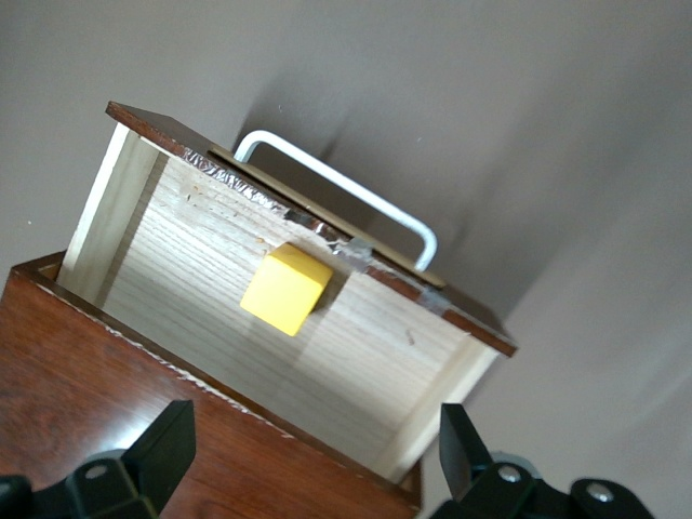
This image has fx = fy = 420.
Which is farther away in this picture, the spot at pixel (591,355) or the spot at pixel (142,172)? Reply in plain English. The farther one is the spot at pixel (591,355).
Of the spot at pixel (23,449) and the spot at pixel (500,438), which sits deeper in the scene? Reply in plain English. The farther one is the spot at pixel (500,438).
Of the spot at pixel (41,198) and the spot at pixel (613,161), which one is farther from the camera? Reply in plain English. The spot at pixel (41,198) is deeper.
